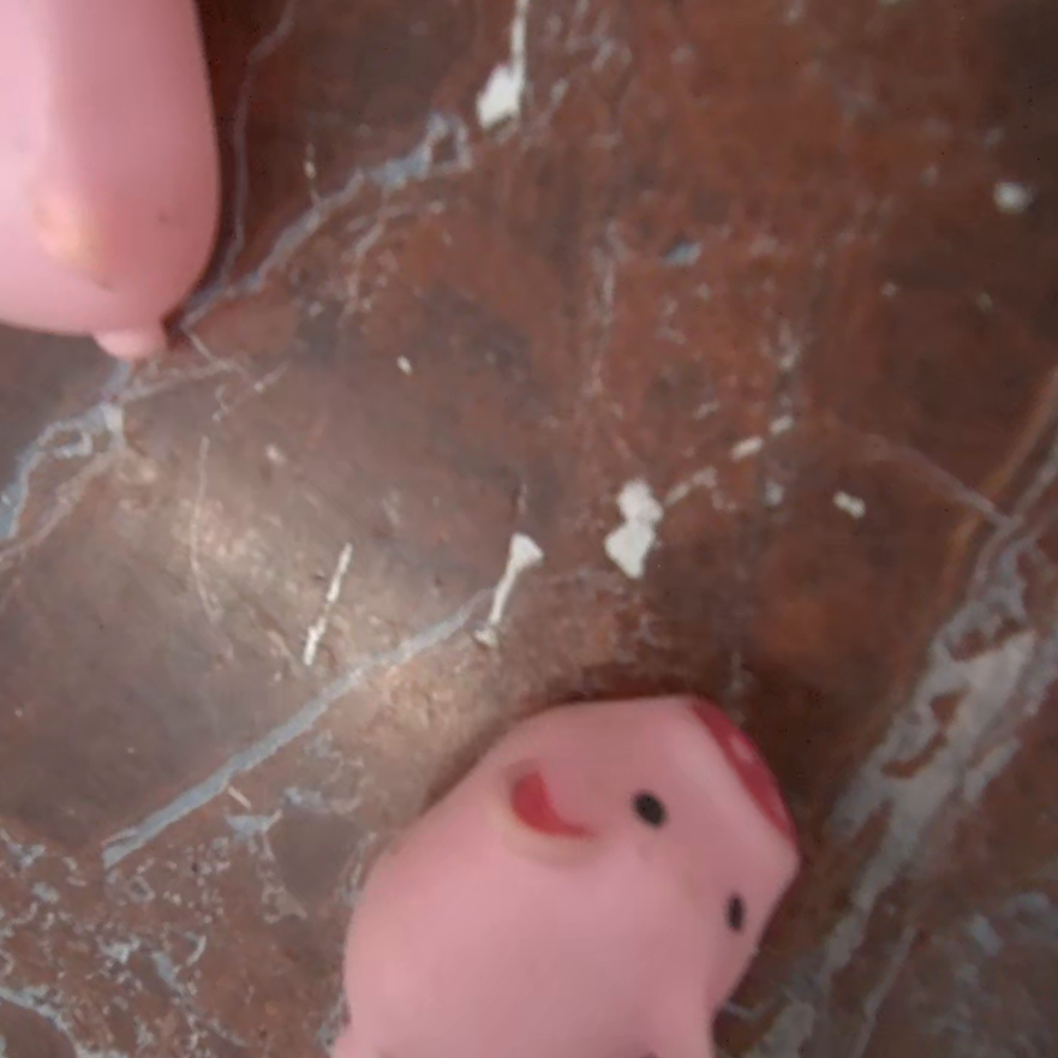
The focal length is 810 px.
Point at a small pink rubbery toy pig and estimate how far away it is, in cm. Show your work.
Pixel: (565, 909)
Edges: (366, 884), (761, 933)
Span in the image = sqrt((761 - 366)^2 + (933 - 884)^2) = 398 px
Real span ≈ 3.7 cm
Depth = focal length * real span / span in the image = 810 * 3.7 / 398 = 7.5 cm
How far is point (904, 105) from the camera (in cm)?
7.0
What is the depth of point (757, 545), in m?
0.082
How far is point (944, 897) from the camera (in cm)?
8.6
